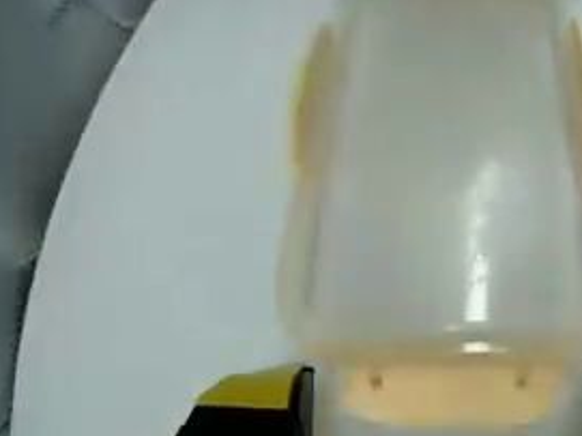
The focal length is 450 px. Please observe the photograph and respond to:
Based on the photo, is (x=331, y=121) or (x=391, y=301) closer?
(x=391, y=301)

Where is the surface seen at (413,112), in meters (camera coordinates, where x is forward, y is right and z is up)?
(0.167, 0.046, 0.041)

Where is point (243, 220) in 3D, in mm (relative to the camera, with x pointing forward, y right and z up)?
(172, -18, -1)

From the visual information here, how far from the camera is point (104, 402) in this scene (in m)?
0.161

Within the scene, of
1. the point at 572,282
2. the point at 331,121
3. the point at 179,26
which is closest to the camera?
the point at 572,282

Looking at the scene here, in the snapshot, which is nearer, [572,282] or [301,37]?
[572,282]

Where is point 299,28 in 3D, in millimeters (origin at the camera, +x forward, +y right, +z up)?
(209, 0, 91)

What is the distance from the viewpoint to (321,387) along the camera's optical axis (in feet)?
0.450

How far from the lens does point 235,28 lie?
0.738 feet

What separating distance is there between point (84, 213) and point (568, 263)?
20.4 centimetres

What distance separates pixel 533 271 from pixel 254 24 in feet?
0.586

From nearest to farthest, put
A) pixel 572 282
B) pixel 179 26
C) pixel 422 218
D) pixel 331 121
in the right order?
pixel 572 282 → pixel 422 218 → pixel 331 121 → pixel 179 26

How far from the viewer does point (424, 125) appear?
16.3cm

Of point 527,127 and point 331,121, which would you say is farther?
point 331,121

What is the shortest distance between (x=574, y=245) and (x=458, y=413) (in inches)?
2.62

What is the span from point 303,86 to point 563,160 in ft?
0.363

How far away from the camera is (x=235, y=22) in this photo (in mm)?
228

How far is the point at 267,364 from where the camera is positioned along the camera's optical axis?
0.146m

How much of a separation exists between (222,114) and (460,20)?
116 millimetres

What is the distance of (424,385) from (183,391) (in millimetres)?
84

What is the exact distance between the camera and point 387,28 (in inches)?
7.51

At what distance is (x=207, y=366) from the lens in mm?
153

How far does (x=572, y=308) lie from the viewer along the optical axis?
11.9 cm
